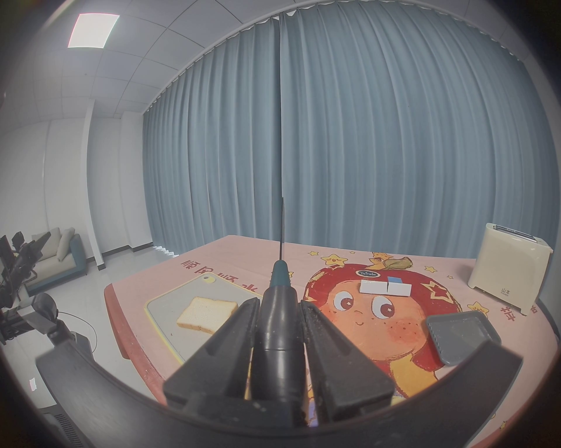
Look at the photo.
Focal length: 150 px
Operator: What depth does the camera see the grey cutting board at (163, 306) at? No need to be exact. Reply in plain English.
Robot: That's 0.25 m.
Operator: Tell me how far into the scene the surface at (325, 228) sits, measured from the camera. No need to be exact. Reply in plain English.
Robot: The depth is 1.09 m.
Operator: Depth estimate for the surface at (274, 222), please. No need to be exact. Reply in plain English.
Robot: It's roughly 1.19 m from the lens.
